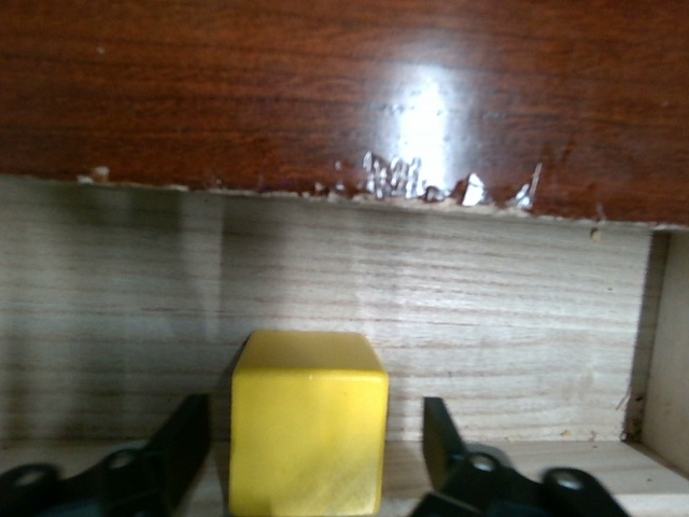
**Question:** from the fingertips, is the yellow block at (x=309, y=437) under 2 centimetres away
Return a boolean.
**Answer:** False

